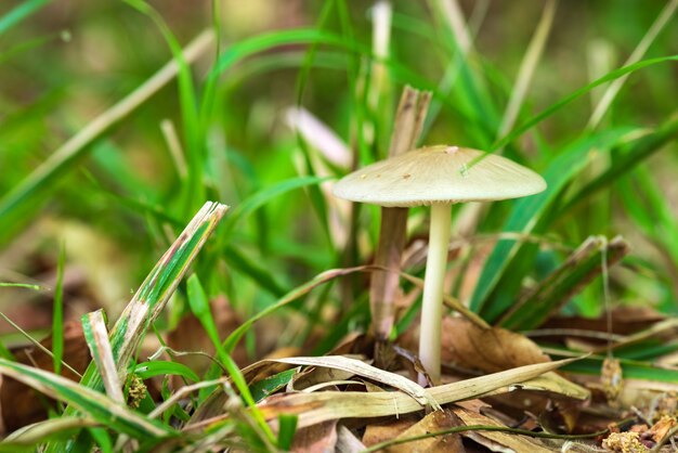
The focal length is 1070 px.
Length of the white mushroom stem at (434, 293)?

About 63 mm.

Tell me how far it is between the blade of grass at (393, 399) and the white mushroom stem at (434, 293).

About 44 mm.

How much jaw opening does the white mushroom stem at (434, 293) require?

About 6 mm.

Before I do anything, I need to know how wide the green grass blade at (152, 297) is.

About 10 mm.

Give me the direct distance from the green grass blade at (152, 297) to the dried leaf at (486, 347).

About 132 mm.

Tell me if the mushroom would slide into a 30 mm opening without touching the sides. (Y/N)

N.

